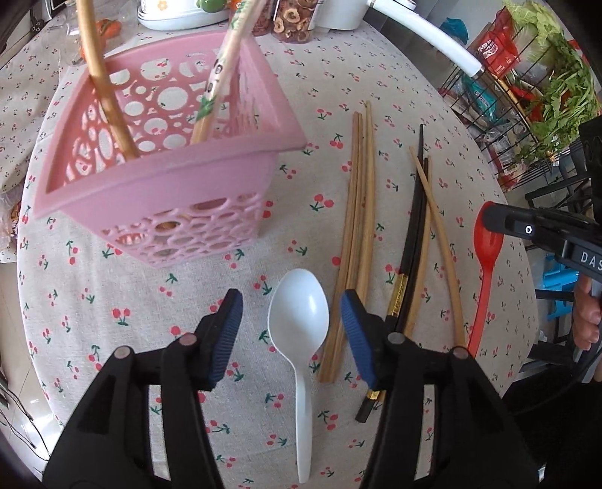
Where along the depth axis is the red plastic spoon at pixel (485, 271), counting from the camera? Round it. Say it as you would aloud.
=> Twelve centimetres
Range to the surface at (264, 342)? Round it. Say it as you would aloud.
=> Thirteen centimetres
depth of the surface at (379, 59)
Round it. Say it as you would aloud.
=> Twenty-seven centimetres
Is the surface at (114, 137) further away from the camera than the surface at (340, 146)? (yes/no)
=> No
